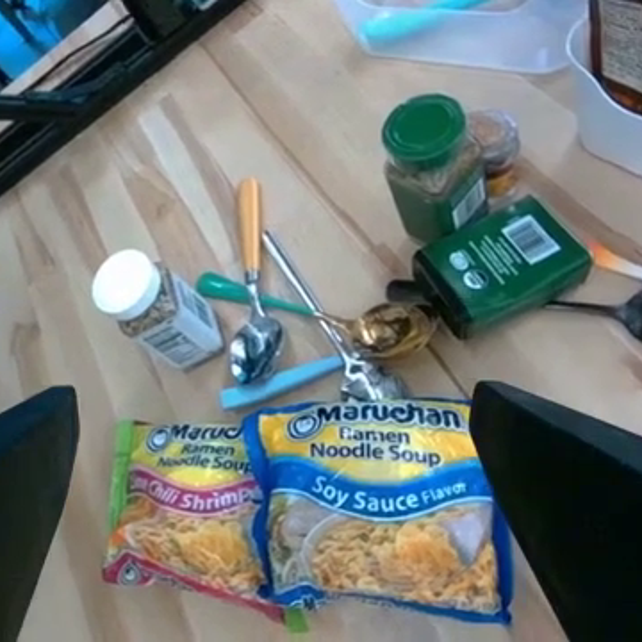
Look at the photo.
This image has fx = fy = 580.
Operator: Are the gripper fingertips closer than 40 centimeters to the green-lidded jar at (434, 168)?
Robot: Yes.
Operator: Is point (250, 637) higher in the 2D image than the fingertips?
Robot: No.
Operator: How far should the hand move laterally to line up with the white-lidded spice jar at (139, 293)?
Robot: Left: 7.0 centimeters.
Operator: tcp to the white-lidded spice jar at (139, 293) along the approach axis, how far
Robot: 24.5 centimeters.
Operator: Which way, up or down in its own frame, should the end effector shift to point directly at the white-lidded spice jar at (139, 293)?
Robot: Down.
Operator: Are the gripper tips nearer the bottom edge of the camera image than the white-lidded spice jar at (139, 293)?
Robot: Yes.
